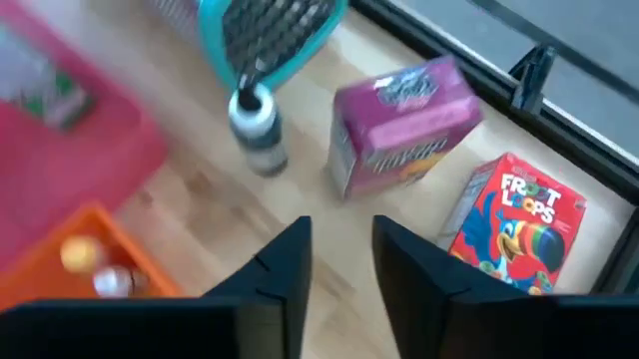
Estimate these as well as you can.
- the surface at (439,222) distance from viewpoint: 28 centimetres
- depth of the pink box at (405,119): 17 centimetres
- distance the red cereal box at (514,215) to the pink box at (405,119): 14 centimetres
